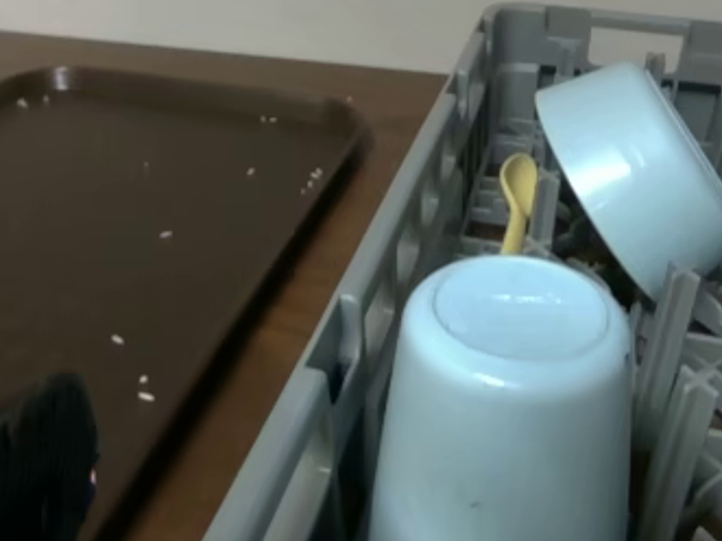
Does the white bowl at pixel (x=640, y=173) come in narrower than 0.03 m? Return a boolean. False
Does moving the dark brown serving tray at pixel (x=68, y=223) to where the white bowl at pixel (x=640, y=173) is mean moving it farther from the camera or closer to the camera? Closer
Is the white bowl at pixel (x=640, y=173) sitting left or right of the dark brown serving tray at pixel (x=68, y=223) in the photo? Right
